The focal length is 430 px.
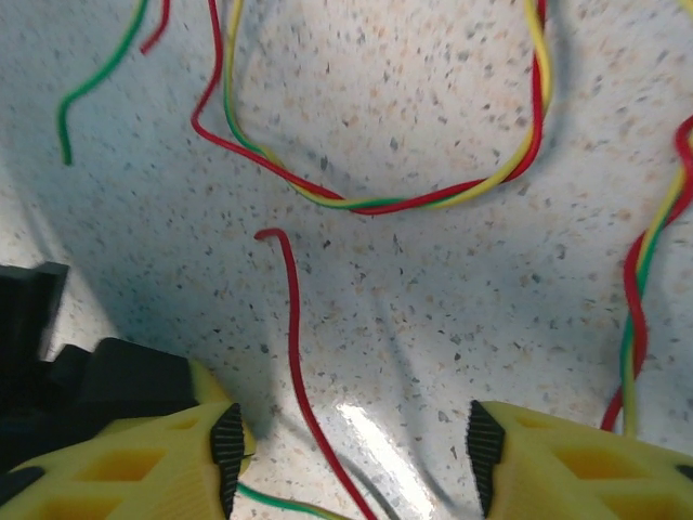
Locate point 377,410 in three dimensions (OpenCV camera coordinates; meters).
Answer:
(0.010, 0.051, 0.149)

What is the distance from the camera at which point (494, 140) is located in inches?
5.25

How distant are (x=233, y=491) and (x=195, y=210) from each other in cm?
11.7

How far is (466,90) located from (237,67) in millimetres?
90

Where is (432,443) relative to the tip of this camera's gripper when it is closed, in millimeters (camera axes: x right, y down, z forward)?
(27, 26, 49)

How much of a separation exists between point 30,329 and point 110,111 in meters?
0.110

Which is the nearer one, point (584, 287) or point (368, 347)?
point (584, 287)

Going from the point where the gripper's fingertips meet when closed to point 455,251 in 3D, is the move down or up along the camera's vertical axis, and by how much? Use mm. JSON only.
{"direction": "up", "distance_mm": 39}

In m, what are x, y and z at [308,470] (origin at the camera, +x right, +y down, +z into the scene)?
(-0.015, 0.078, 0.159)

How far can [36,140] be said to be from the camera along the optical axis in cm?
21.0

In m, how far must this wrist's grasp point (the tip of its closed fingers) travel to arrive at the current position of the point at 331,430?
0.068

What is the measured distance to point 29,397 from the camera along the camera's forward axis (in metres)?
0.113

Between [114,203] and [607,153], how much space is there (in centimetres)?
19.5

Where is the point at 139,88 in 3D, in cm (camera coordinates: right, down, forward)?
(-9.2, -7.8, 18.5)

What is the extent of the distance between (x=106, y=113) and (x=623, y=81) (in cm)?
20.4

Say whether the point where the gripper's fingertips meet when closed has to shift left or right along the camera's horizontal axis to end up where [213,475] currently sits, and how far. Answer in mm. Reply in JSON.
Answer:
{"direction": "left", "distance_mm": 27}

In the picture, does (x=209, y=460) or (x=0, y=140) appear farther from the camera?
(x=0, y=140)

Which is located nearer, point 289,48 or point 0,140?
point 289,48

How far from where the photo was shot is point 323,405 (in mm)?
156

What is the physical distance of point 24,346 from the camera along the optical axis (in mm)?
128

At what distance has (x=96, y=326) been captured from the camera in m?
0.197

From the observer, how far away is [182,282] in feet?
0.586

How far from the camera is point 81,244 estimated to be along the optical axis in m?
0.200

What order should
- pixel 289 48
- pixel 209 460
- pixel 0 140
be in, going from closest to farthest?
pixel 209 460
pixel 289 48
pixel 0 140

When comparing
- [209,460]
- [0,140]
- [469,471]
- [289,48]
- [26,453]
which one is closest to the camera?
[209,460]

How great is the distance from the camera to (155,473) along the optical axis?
0.063m

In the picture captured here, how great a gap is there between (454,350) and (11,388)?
0.129m
